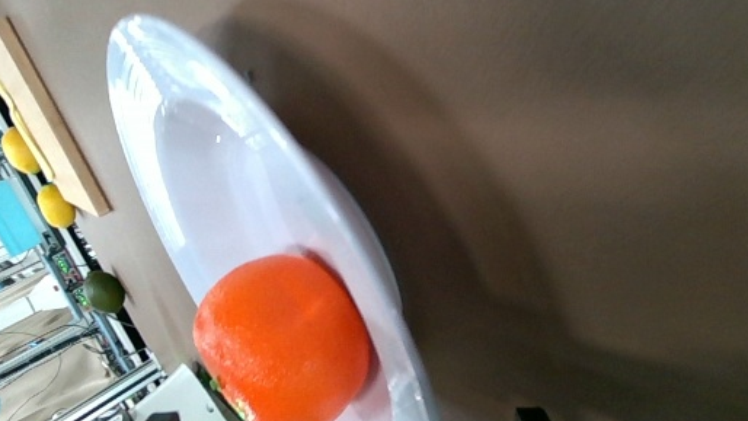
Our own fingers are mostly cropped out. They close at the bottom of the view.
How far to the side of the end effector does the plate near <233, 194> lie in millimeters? 62 left
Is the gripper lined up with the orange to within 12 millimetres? no
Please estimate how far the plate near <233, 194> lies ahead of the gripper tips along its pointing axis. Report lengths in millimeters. 113
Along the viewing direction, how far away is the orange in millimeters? 199
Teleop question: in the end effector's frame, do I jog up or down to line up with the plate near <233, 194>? up
